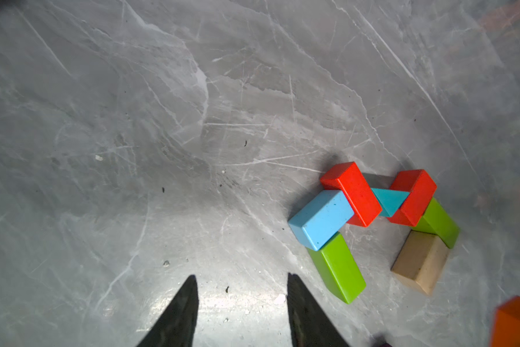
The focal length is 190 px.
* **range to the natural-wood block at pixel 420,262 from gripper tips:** 24.1 cm
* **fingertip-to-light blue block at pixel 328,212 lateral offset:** right: 7.7 cm
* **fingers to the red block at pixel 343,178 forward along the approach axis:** 11.0 cm
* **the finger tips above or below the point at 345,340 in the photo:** above
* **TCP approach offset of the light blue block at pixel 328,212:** 9.1 cm
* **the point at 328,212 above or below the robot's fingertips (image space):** above
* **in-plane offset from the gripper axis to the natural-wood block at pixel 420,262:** right: 19.9 cm; down: 9.8 cm
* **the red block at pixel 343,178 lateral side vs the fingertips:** right
